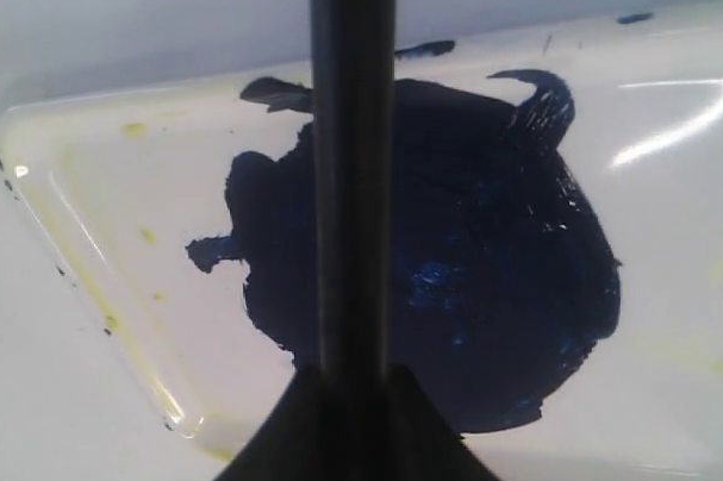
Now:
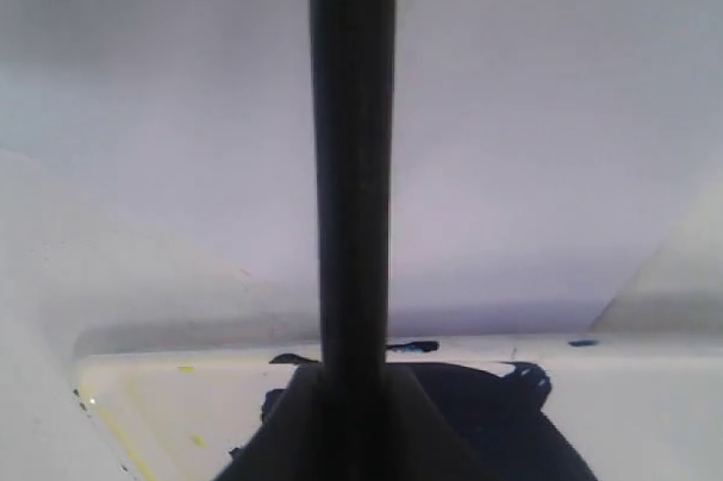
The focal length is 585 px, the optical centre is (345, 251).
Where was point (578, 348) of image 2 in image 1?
[627, 26]
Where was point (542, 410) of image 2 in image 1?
[559, 148]
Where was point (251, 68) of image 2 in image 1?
out of view
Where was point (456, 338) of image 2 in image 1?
[478, 35]
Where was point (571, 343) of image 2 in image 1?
[619, 20]
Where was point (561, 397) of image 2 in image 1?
[584, 126]
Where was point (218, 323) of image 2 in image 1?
[175, 59]
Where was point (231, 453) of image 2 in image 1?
[188, 248]
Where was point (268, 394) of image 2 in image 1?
[235, 161]
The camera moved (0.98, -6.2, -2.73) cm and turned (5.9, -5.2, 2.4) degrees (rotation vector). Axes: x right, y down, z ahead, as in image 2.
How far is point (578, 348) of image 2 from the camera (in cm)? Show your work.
Same point in image 1: (627, 26)
Lens distortion: small
Without the rotation = (627, 26) rotated by (-5.9, 5.2, -2.4) degrees = (675, 71)
Shift in y = 71 - 348 = -277 px
Pixels from centre = 71 - 251 = -180 px
Depth = (focal length * move down - pixels from centre * move ahead) / shift = (585 * (-6.2) - (-180) * (-2.73)) / (-277) = (-3627 - 491.4) / (-277) = -4118.4 / (-277) = 14.9 cm
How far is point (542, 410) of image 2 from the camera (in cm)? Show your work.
Same point in image 1: (559, 148)
Lens distortion: small
Without the rotation = (559, 148) rotated by (-5.9, 5.2, -2.4) degrees = (615, 196)
Shift in y = 196 - 410 = -214 px
Pixels from centre = 196 - 251 = -55 px
Depth = (focal length * move down - pixels from centre * move ahead) / shift = (585 * (-6.2) - (-55) * (-2.73)) / (-214) = (-3627 - 150.15) / (-214) = -3777.15 / (-214) = 17.7 cm
